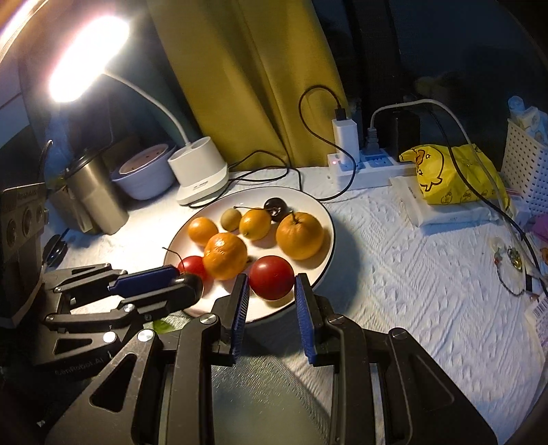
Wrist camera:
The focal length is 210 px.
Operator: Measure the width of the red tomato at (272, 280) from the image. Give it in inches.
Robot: About 1.1 in.
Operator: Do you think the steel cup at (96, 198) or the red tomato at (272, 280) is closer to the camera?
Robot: The red tomato.
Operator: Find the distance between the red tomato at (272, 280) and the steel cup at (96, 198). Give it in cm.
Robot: About 36.3 cm.
